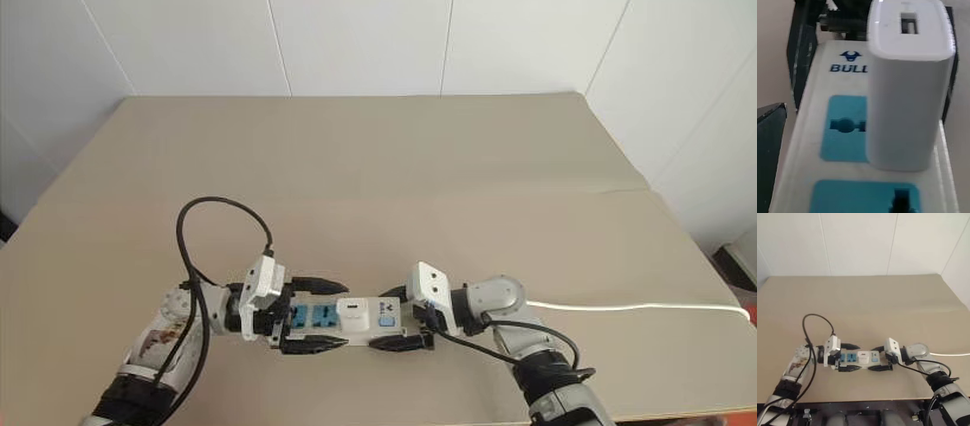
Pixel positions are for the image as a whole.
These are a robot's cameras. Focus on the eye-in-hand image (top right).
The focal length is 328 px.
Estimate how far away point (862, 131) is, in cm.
12.0
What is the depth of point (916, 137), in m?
0.095
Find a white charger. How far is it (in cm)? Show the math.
Pixel: (909, 77)
Endpoints: (868, 82), (948, 83)
Apparent size = √((948 - 868)² + (83 - 82)²) = 80 px
Real size ≈ 2.1 cm
Distance = focal length × real size / apparent size = 328 × 2.1 / 80 = 8.6 cm
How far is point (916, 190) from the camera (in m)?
0.097
